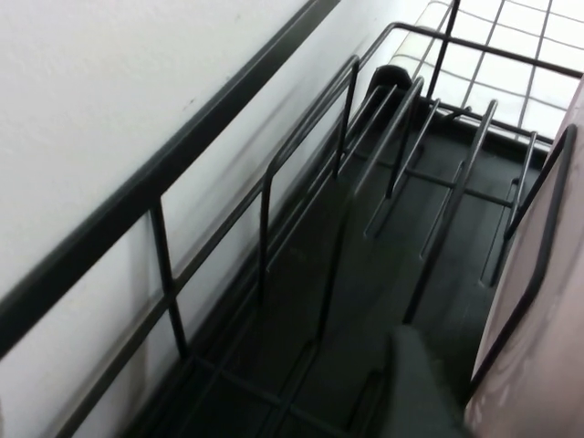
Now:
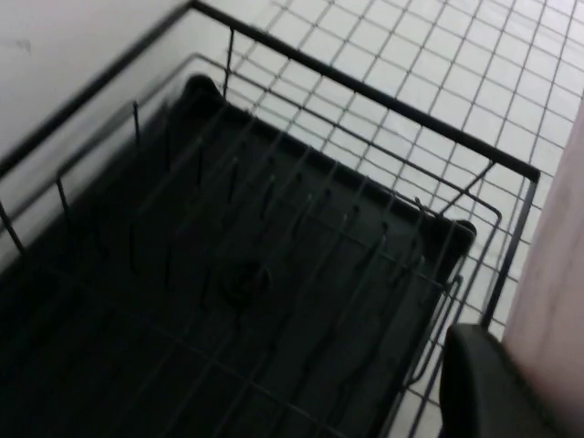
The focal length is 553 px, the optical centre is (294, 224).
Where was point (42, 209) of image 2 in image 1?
[213, 268]
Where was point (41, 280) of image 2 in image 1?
[216, 396]
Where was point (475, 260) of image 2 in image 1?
out of view
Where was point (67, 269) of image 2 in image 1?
[256, 373]
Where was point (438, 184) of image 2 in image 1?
out of view
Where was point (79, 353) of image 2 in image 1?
out of view
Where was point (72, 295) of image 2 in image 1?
[272, 419]
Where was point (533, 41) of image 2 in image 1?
out of view
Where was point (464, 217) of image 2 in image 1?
out of view
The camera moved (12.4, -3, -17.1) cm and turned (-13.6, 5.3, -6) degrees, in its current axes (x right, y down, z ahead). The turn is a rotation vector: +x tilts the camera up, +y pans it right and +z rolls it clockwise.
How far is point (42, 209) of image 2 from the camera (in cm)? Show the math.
Match in image 1: (213, 268)
Lens distortion: small
Corrected for the turn = (213, 268) rotated by (13.6, -5.3, 6) degrees = (161, 124)
Parallax in x = 161 − 42 = 119 px
Pixels from centre = 161 − 294 = -133 px
Depth = (focal length × move right − pixels from centre × move ahead) ÷ parallax = (553 × 12.4 − (-133) × (-17.1)) ÷ 119 = (6857.2 − 2274.3) ÷ 119 = 4582.9 ÷ 119 = 38.5 cm
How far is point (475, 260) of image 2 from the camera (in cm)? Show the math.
Match in image 1: out of view, so can't triangulate
Depth by eye ≈ 48.9 cm
